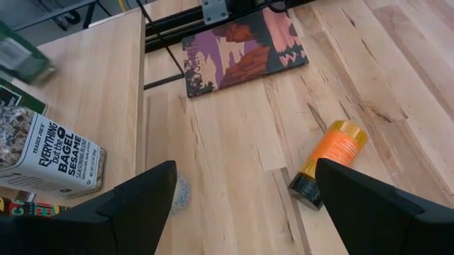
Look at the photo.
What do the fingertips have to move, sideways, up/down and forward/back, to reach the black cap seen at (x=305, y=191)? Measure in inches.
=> Right by 3.0 in, then down by 3.9 in, then forward by 4.9 in
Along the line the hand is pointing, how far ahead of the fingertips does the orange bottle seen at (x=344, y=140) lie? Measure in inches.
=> Approx. 6.2 in
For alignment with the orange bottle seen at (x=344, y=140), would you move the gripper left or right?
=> Right
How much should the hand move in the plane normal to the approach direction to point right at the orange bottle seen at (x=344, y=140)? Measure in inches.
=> Right by 5.0 in, then down by 2.0 in
